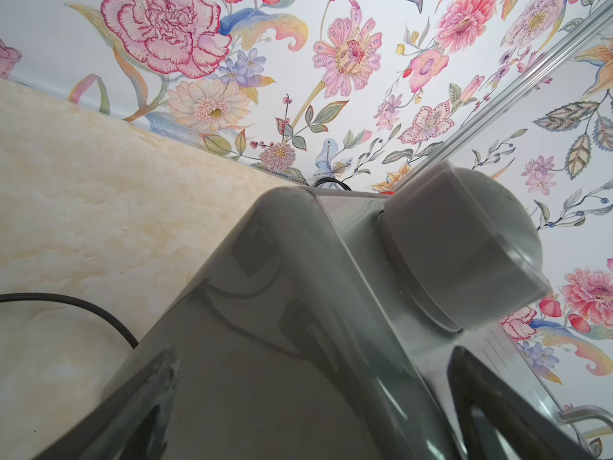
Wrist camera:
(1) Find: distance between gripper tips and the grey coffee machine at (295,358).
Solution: It's 7 millimetres.
